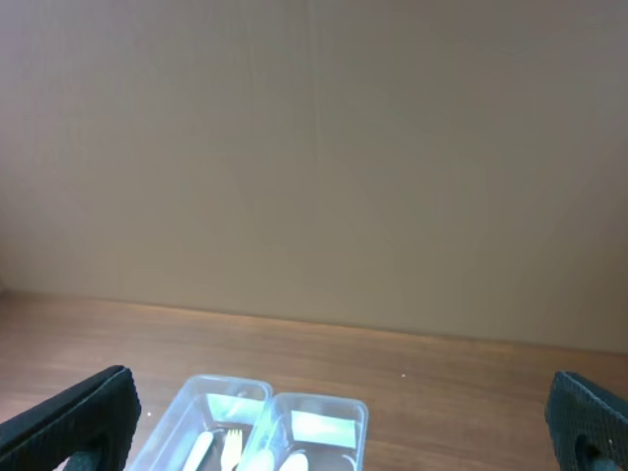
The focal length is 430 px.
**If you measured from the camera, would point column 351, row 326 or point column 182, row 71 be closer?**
Point column 182, row 71

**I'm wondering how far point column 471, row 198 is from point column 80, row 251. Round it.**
31 inches

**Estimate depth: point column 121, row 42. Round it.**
26 inches

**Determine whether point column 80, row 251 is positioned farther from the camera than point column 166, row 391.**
Yes

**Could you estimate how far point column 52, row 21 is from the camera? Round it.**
26 inches

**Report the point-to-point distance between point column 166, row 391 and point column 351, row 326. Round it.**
14 inches

